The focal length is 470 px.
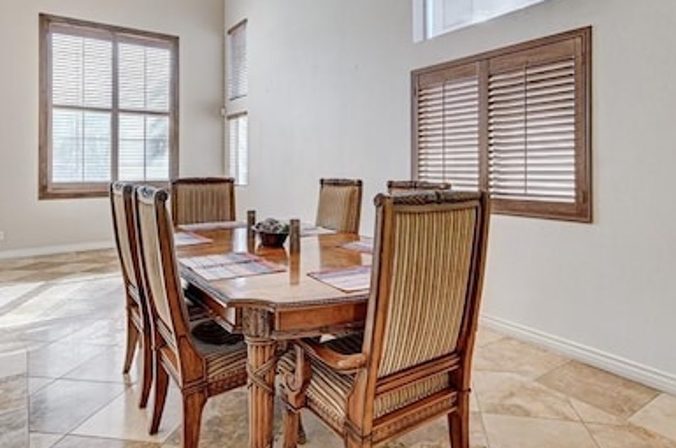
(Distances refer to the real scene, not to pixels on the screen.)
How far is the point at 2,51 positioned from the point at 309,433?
6.10 meters

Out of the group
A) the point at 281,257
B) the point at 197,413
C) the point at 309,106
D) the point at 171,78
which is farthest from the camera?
the point at 171,78

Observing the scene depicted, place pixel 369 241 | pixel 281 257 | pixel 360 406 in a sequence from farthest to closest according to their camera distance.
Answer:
pixel 369 241 > pixel 281 257 > pixel 360 406

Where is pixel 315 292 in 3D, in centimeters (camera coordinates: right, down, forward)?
(-7, 22, 161)

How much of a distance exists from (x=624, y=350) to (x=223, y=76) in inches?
257

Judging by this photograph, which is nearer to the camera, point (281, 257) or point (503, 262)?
point (281, 257)

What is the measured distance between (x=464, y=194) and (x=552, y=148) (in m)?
1.75

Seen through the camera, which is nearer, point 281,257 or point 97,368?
point 281,257

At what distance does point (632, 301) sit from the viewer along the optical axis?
2.61 meters

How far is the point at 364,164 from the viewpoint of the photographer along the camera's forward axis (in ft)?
14.4

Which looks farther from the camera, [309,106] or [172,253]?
[309,106]

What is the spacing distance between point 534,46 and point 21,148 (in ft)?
20.0

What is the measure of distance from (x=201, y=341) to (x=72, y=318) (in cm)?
227

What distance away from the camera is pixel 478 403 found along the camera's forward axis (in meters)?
2.47

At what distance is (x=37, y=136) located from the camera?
6.02 metres

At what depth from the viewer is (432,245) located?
1414mm

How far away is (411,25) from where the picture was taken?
374cm

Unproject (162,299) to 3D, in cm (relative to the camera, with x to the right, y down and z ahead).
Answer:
(-66, 27, 182)

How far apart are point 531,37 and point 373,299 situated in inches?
93.5

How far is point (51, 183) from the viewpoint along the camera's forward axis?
6.23 metres

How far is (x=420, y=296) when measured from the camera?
57.1 inches

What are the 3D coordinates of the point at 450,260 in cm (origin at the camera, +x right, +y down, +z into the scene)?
(35, 11, 148)

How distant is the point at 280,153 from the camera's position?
19.2ft
